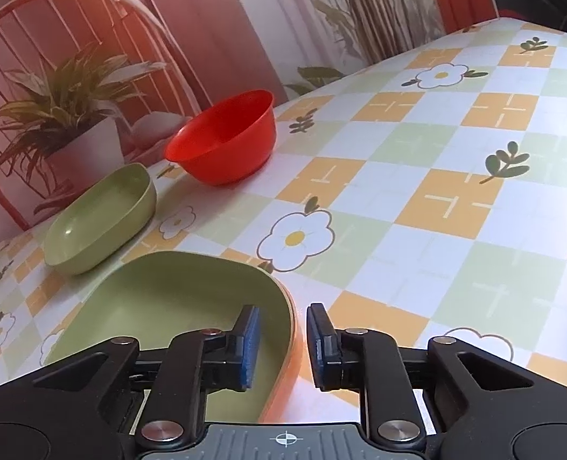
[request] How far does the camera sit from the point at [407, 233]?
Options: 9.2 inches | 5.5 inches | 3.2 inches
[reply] 9.2 inches
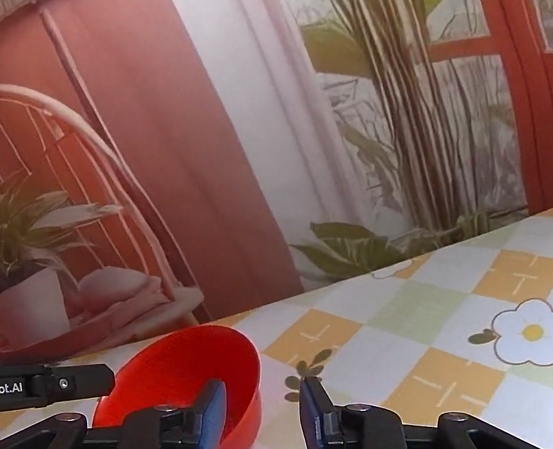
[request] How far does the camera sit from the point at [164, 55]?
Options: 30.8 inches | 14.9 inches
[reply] 14.9 inches
